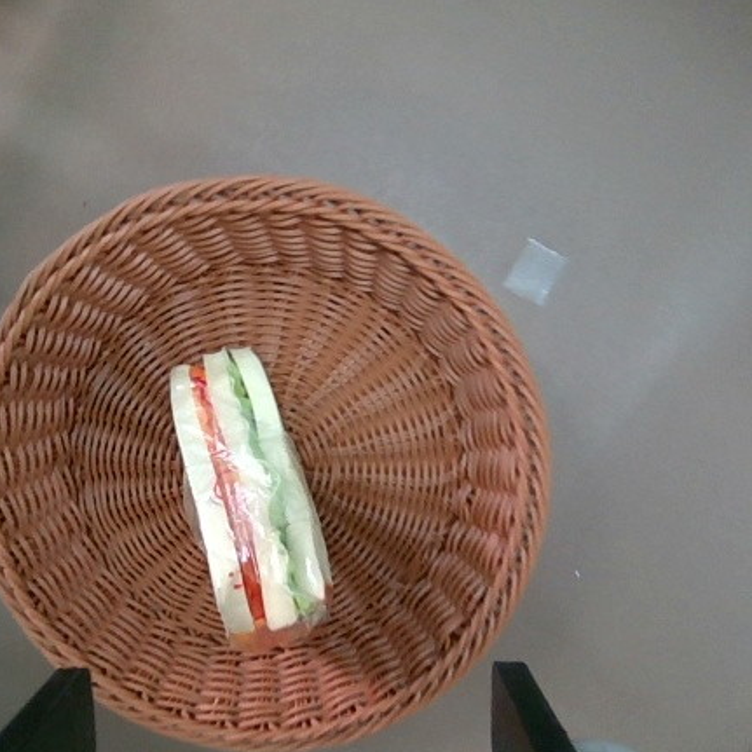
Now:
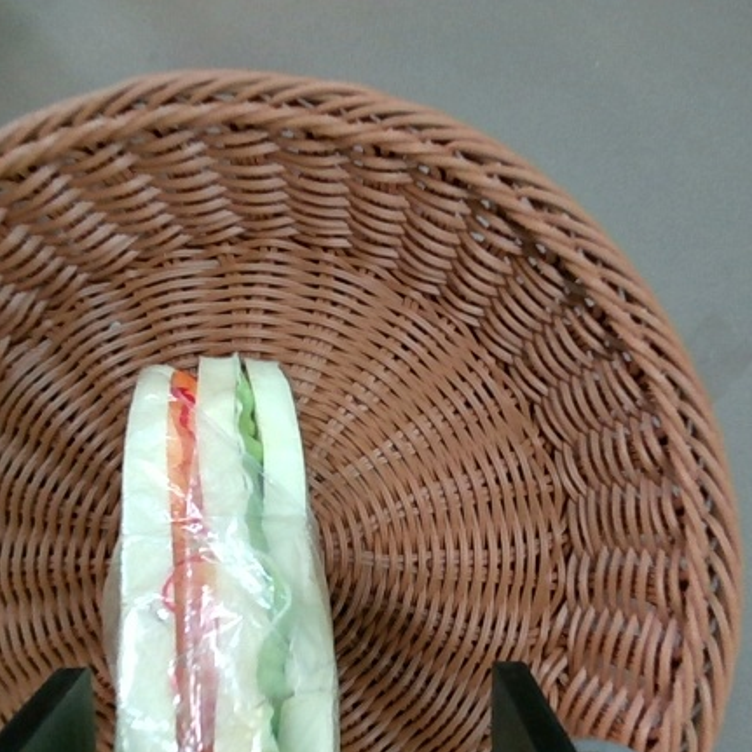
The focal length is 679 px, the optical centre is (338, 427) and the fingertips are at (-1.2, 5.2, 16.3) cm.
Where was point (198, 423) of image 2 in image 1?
[210, 396]
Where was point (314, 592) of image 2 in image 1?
[293, 474]
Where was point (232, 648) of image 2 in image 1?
[255, 509]
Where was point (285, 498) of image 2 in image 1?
[269, 428]
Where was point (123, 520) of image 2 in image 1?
[183, 459]
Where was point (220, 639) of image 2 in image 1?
[248, 506]
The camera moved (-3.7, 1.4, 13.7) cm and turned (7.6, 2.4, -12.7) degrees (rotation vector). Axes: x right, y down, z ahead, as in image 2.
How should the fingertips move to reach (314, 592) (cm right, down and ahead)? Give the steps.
Same point in image 1: (293, 474)
Lens distortion: small
Corrected for the turn = (293, 474) rotated by (-7.6, -2.4, 12.7) degrees = (244, 551)
Disparity in x = 244 - 314 = -70 px
Pixels from centre = 244 - 338 = -94 px
Depth = (focal length · move right - pixels from centre · move ahead) / disparity = (679 · (-3.7) - (-94) · 13.7) / (-70) = (-2512.3 - (-1287.8)) / (-70) = -1224.5 / (-70) = 17.5 cm
Right of the camera = (x - centre x) · depth / focal length = (314 - 338) · 17.5 / 679 = -0.6 cm
Down from the camera = (y - centre y) · depth / focal length = (592 - 427) · 17.5 / 679 = 4.3 cm
Offset = (right, down, depth) - fingertips = (-0.6, 4.3, 17.5) - (-1.2, 5.2, 16.3) = (0.6, -0.9, 1.2) cm
Between the fingers? maybe
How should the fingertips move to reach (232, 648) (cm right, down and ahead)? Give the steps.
Same point in image 1: (255, 509)
Lens distortion: small
Corrected for the turn = (255, 509) rotated by (-7.6, -2.4, 12.7) degrees = (197, 578)
Disparity in y = 578 - 648 = -70 px
Pixels from centre = 578 - 427 = 151 px
Depth = (focal length · move down - pixels from centre · move ahead) / disparity = (679 · 1.4 - 151 · 13.7) / (-70) = (950.6 - 2068.7) / (-70) = -1118.1 / (-70) = 16.0 cm
Right of the camera = (x - centre x) · depth / focal length = (232 - 338) · 16.0 / 679 = -2.5 cm
Down from the camera = (y - centre y) · depth / focal length = (648 - 427) · 16.0 / 679 = 5.2 cm
Offset = (right, down, depth) - fingertips = (-2.5, 5.2, 16.0) - (-1.2, 5.2, 16.3) = (-1.3, 0.0, -0.3) cm
Between the fingers? yes
